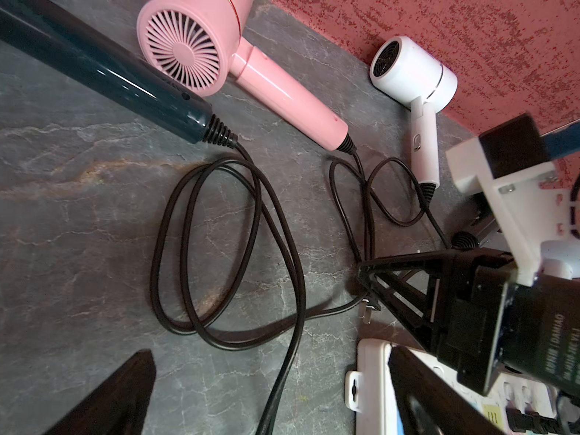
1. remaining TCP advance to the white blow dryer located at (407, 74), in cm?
32.8
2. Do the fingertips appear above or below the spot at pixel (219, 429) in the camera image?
above
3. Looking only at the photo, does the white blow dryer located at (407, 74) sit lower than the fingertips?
no
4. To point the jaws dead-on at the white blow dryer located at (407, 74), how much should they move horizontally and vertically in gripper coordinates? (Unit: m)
0.189 to the right, 0.100 up
